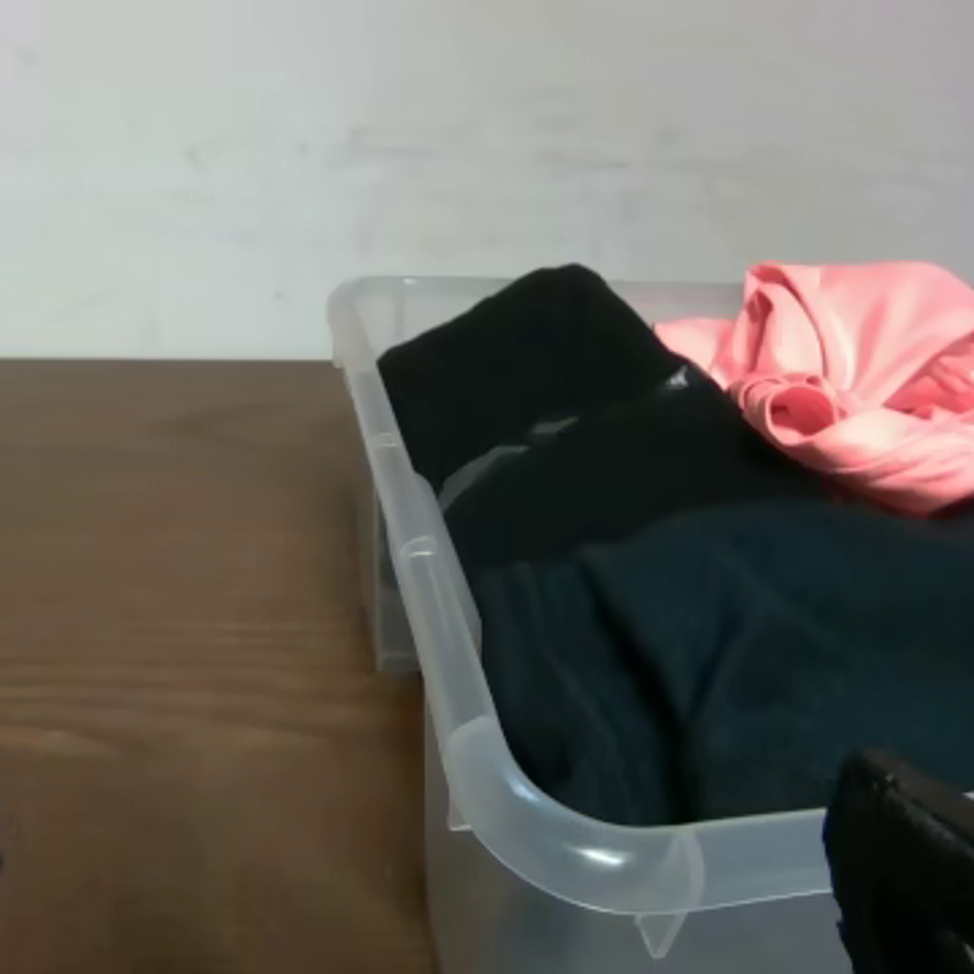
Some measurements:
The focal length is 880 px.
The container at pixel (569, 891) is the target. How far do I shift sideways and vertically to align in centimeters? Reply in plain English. 2.9 cm to the right and 4.6 cm down, roughly.
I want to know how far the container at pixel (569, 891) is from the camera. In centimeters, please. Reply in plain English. The container at pixel (569, 891) sits about 13.9 cm away.
